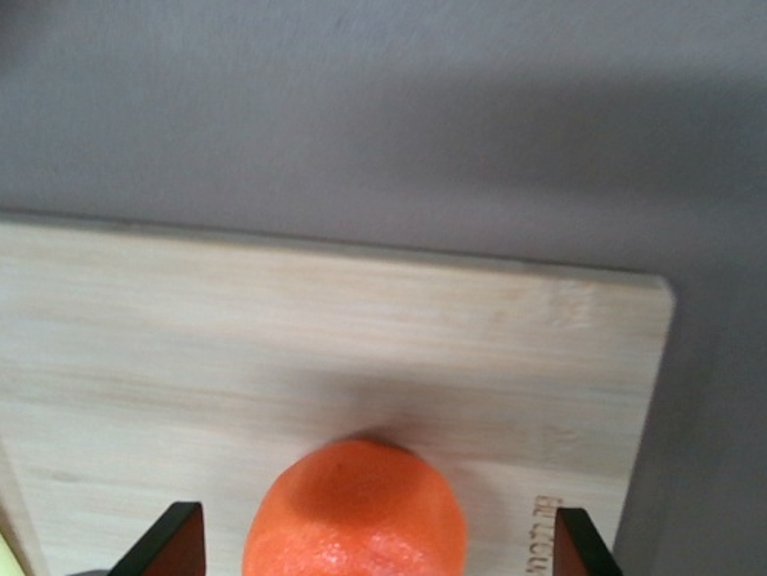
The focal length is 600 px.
Measure how far the orange is from the gripper's fingertips. [inches] Just the number. Answer: 0.5
